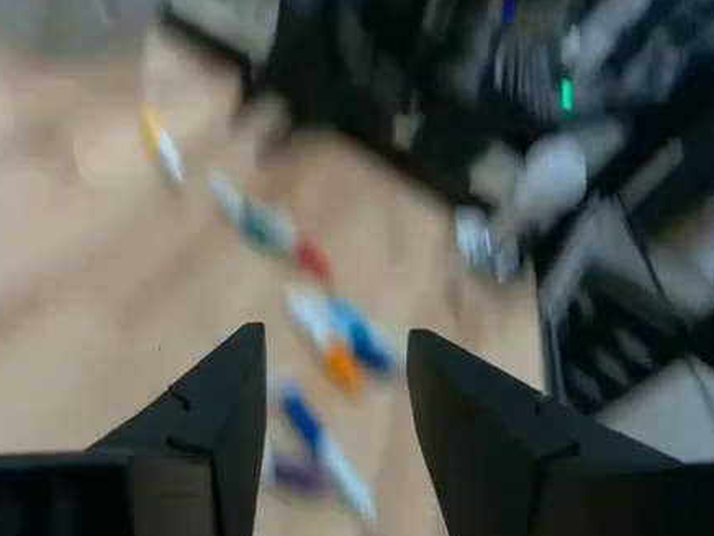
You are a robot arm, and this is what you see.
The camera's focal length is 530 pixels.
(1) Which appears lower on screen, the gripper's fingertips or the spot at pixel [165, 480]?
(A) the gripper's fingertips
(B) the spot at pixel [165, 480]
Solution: B
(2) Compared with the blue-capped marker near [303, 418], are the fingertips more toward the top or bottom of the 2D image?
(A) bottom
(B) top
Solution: B
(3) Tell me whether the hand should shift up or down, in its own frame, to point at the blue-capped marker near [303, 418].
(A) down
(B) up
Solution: A
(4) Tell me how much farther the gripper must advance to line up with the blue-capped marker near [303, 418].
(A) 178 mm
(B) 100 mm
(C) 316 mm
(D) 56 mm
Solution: A
